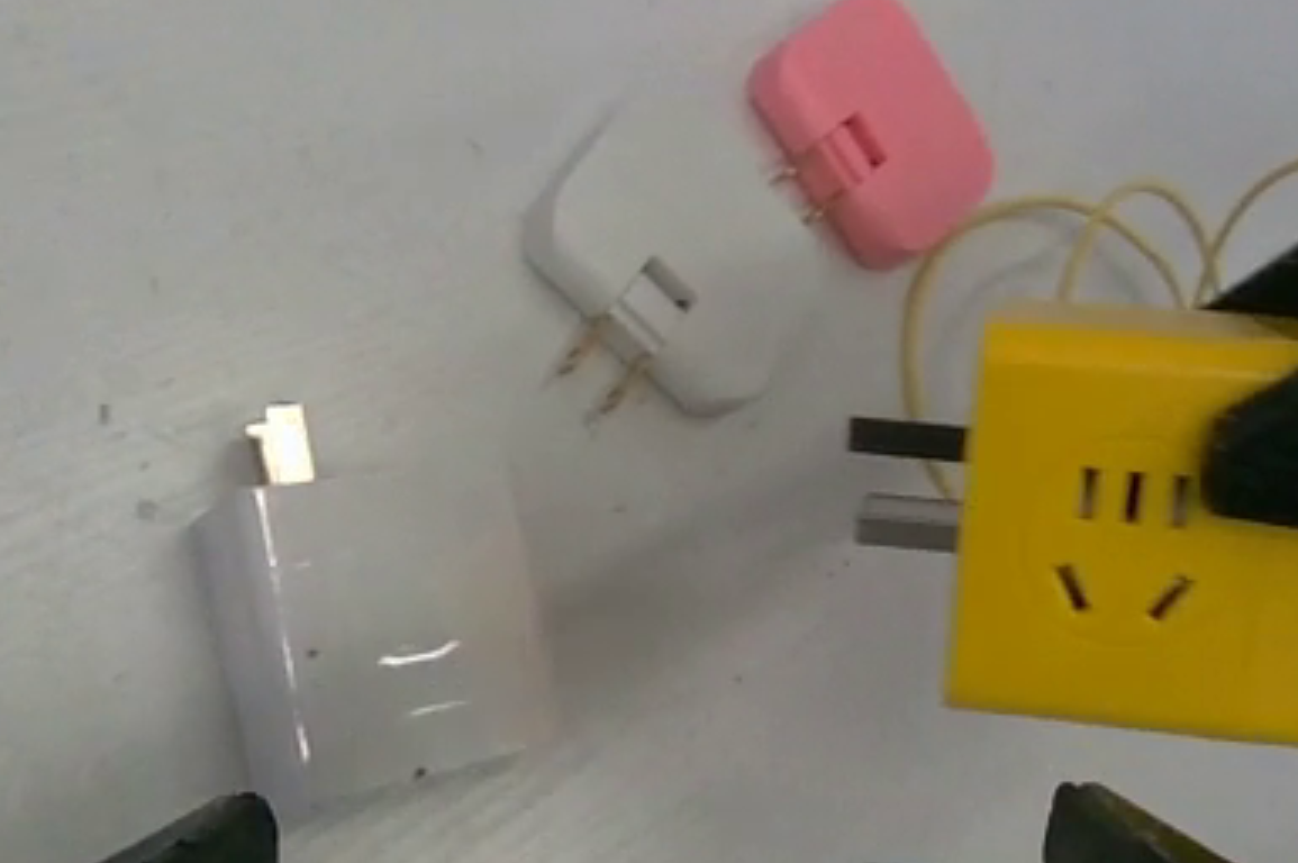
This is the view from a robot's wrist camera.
Tell me: right or left, which way does the white charger block at (372, 594) have to move to be centred across the width of the photo?
(A) right
(B) left
=> A
Would a person carrying the white charger block at (372, 594) over to the white plug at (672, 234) have to move it toward the right or the left side of the photo?
(A) left
(B) right
=> B
If the white plug is your reference, is the white charger block at (372, 594) up or down in this image?
(A) up
(B) down
=> B
Can you confirm whether the white charger block at (372, 594) is wider than 12 cm?
(A) Yes
(B) No
=> B
